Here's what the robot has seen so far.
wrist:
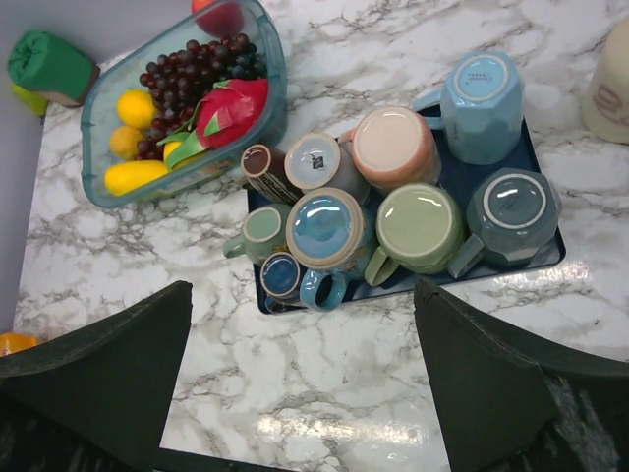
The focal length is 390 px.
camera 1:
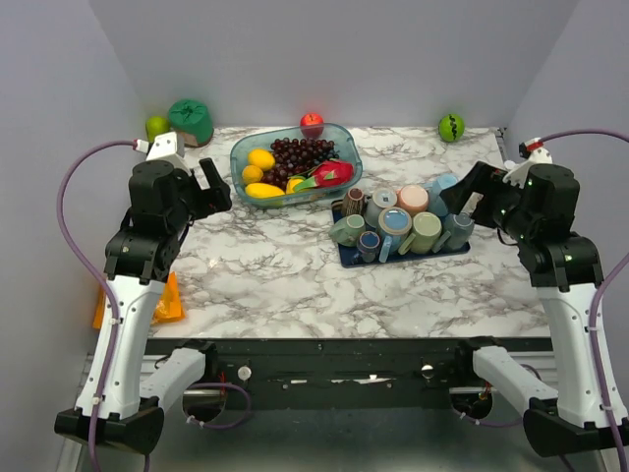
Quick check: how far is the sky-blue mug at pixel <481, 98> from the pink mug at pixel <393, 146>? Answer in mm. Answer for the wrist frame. 91
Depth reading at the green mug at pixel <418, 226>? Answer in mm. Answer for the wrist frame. 368
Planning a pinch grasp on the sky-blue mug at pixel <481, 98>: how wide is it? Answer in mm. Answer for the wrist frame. 94
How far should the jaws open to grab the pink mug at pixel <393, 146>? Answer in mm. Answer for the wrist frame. 84
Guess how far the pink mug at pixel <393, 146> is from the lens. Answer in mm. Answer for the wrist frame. 393
